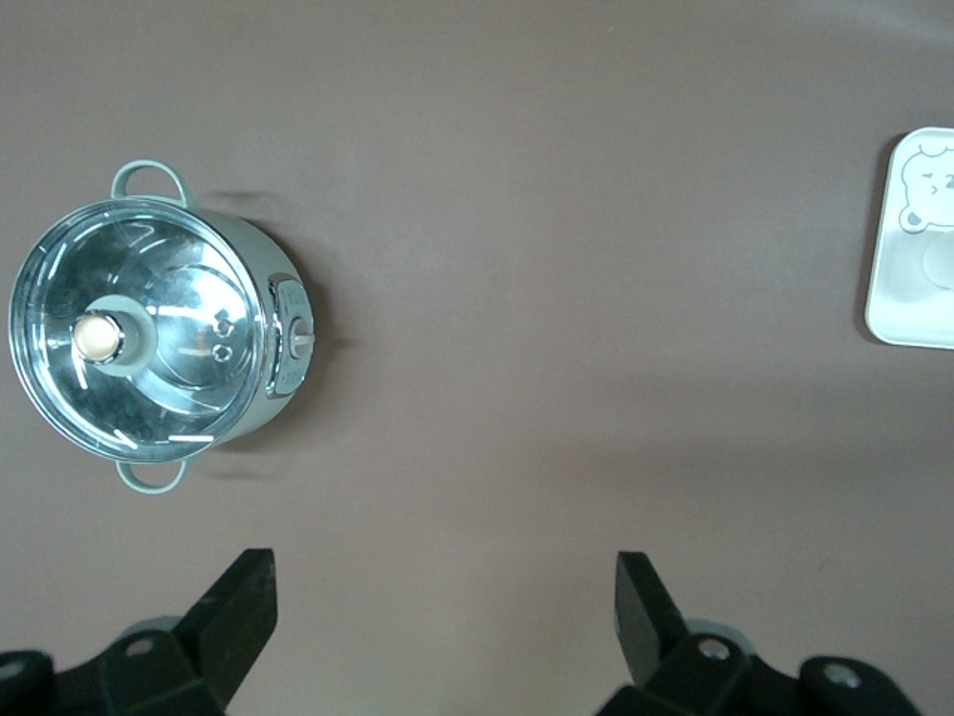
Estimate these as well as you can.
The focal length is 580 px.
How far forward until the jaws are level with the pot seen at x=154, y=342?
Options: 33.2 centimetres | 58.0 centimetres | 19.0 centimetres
33.2 centimetres
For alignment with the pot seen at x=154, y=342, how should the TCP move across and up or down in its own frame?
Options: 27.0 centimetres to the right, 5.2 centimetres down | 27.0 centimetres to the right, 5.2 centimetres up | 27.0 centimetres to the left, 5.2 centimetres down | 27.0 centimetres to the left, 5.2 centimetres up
27.0 centimetres to the left, 5.2 centimetres up
